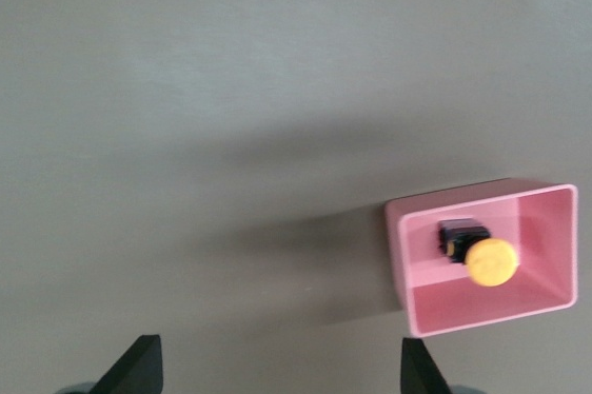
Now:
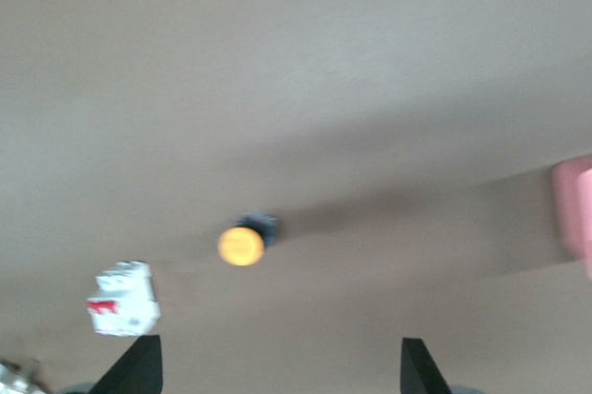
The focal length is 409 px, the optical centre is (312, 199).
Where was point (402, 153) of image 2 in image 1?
[209, 180]
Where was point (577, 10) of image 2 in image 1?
[408, 33]
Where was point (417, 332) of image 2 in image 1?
[230, 391]
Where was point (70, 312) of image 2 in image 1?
out of view
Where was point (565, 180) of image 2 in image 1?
[390, 224]
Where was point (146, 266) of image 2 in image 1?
out of view
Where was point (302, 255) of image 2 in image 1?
[84, 299]
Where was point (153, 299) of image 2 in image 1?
out of view
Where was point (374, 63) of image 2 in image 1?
[173, 67]
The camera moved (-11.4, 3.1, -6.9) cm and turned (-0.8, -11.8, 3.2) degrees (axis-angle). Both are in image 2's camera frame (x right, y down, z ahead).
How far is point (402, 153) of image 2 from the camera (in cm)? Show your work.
In image 1: (209, 180)
Lens distortion: small
Without the rotation = (209, 180) rotated by (0.8, 11.8, -3.2) degrees = (294, 178)
Parallax in x = 294 - 402 = -108 px
Pixels from centre = 294 - 312 = -18 px
Depth = (focal length * move right - pixels from centre * move ahead) / parallax = (409 * (-11.4) - (-18) * (-6.9)) / (-108) = (-4662.6 - 124.2) / (-108) = -4786.8 / (-108) = 44.3 cm
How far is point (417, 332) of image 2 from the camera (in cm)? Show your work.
In image 1: (230, 391)
Lens distortion: small
Without the rotation = (230, 391) rotated by (0.8, 11.8, -3.2) degrees = (326, 383)
Parallax in x = 326 - 417 = -91 px
Pixels from centre = 326 - 312 = 14 px
Depth = (focal length * move right - pixels from centre * move ahead) / parallax = (409 * (-11.4) - 14 * (-6.9)) / (-91) = (-4662.6 - (-96.6)) / (-91) = -4566 / (-91) = 50.2 cm
